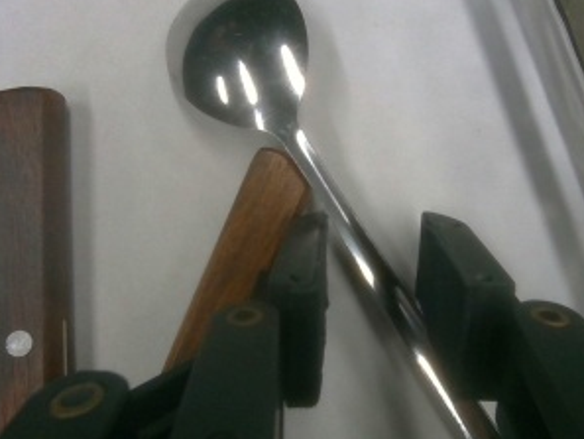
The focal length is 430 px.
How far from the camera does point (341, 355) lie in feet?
0.355

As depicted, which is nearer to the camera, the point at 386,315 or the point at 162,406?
the point at 162,406

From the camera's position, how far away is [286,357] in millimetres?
70

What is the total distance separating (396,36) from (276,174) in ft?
0.178

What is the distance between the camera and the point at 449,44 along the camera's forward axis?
11.7 centimetres

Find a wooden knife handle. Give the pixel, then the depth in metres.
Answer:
[250, 229], 0.102 metres

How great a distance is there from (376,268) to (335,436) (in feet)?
0.143

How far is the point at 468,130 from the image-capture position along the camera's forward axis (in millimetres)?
113

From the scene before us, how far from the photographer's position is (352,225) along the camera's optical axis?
0.107 metres

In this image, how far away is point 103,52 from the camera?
122 millimetres

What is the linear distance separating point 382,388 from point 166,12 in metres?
0.117

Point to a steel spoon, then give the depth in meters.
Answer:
(244, 52), 0.109 meters

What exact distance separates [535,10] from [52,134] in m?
0.135

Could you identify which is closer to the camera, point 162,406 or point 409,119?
point 162,406

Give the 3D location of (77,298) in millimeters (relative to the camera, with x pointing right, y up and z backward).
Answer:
(-54, -20, -114)

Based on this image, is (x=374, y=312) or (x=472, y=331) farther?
(x=374, y=312)

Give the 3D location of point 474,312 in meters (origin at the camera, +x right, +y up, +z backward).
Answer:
(0.030, -0.015, -0.067)

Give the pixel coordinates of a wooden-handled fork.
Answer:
[28,249]

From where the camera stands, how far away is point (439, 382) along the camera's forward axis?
0.285 feet

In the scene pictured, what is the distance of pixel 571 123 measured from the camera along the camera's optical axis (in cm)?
11.2
